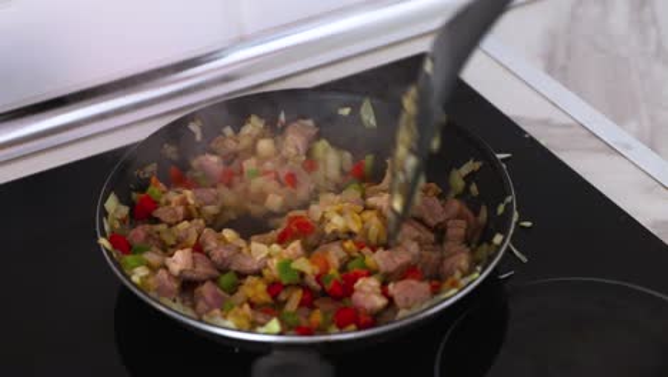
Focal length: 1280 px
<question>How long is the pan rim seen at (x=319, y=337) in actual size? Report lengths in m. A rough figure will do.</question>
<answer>0.26 m.</answer>
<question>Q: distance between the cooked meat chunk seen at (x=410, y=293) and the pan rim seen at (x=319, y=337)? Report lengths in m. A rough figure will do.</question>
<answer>0.10 m.</answer>
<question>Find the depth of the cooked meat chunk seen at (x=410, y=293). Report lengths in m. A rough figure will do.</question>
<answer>0.90 m.</answer>
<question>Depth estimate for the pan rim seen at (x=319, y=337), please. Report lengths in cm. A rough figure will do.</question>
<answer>82 cm.</answer>
